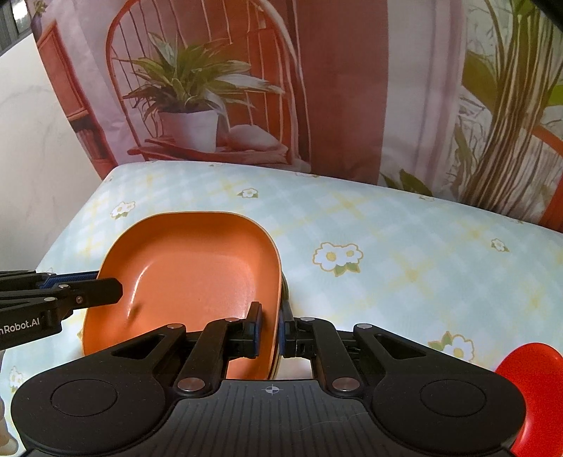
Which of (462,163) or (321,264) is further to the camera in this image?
(462,163)

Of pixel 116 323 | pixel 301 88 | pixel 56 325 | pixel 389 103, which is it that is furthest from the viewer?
pixel 301 88

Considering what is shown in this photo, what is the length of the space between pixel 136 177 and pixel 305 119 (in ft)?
0.96

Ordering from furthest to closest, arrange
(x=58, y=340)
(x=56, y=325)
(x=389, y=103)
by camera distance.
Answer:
(x=389, y=103) > (x=58, y=340) > (x=56, y=325)

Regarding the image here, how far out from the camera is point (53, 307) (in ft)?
0.36

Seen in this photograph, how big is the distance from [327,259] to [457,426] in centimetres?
20.8

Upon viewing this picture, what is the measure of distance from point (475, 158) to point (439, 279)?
0.19 metres

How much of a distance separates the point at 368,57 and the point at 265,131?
201mm

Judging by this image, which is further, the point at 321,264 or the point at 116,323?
the point at 321,264

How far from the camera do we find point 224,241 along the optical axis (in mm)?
174

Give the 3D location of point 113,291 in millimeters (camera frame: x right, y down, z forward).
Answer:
(-106, 31, 153)

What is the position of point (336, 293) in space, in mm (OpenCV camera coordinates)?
(57, 40, 218)

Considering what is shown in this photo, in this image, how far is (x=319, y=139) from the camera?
0.36 m

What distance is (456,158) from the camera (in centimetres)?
27.3

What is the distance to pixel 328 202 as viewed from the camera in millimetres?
290

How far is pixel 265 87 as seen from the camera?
319mm

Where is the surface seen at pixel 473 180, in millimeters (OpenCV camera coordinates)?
(287, -93, 280)

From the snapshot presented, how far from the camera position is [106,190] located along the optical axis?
1.299 ft

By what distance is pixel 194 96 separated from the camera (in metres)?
0.37

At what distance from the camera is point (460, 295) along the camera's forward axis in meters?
0.19

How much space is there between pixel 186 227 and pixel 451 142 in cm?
32.9

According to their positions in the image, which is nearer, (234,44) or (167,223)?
(167,223)

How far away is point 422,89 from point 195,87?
1.098ft
